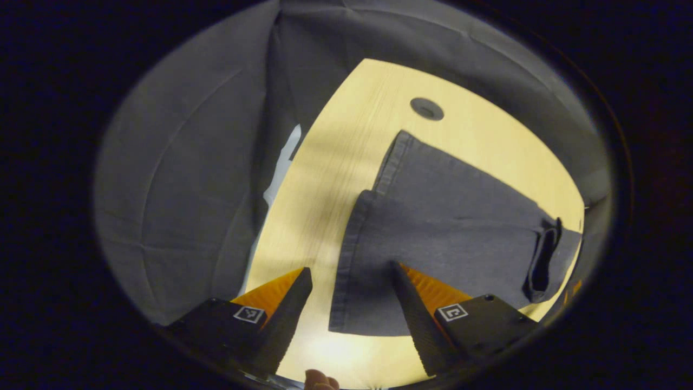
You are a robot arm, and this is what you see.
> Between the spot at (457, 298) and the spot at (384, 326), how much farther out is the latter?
5.8 cm.
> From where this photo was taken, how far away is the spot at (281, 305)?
7.8 cm.
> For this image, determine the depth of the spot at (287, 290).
9.7 cm.
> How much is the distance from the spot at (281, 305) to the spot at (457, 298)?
10.8 cm.
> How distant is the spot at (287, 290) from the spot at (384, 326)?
12.1 cm.
